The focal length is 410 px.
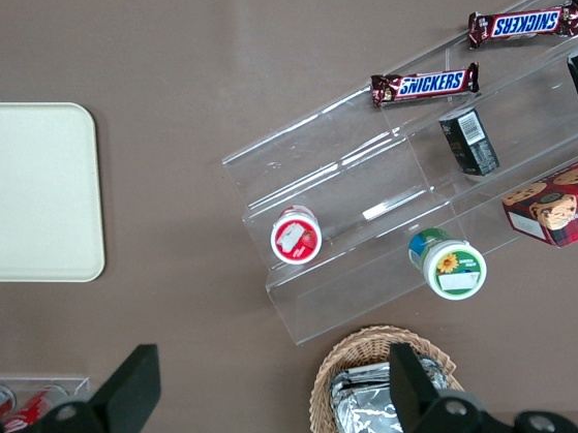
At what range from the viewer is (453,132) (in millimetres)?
444

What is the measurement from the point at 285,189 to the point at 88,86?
302 mm

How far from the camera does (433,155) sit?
556 mm

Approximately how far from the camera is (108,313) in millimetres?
630

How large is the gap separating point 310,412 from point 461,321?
259mm

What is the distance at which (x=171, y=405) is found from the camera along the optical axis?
0.652 meters

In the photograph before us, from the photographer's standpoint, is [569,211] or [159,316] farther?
[159,316]

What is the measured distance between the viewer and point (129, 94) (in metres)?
0.565

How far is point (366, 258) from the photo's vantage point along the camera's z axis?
1.912ft

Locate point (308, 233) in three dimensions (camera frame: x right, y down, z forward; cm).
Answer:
(2.0, 1.6, 41.2)

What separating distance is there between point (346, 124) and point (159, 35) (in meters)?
0.275

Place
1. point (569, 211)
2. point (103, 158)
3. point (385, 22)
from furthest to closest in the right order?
1. point (103, 158)
2. point (385, 22)
3. point (569, 211)

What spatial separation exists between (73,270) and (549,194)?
2.013 ft

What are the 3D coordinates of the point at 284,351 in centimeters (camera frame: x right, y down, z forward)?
(-0.6, 20.4, 62.5)

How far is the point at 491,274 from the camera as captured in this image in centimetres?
58.3

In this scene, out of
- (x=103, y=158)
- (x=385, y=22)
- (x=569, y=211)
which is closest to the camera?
(x=569, y=211)

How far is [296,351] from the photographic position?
623mm

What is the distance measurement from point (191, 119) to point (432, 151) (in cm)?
33.4

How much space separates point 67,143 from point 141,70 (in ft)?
0.479

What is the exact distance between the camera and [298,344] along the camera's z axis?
574 mm

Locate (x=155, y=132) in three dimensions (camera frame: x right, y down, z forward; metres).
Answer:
(-0.184, -0.116, 0.572)

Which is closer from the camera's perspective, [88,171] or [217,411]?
[88,171]
